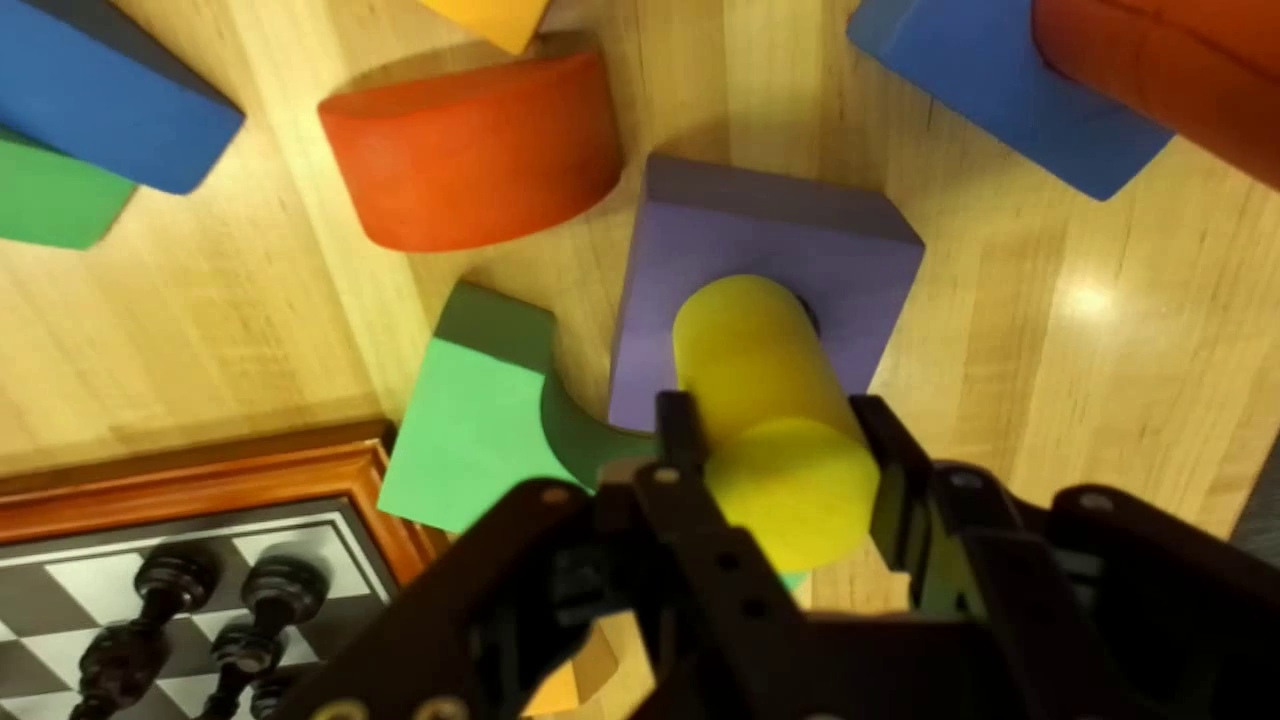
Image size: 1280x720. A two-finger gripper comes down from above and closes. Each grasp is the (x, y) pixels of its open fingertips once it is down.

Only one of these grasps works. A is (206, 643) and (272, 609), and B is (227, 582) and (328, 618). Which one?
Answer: B

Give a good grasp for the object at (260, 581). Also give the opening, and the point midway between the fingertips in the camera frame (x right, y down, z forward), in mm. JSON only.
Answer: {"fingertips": [[226, 580], [332, 616]], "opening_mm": 42, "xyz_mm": [-142, 94, 289]}

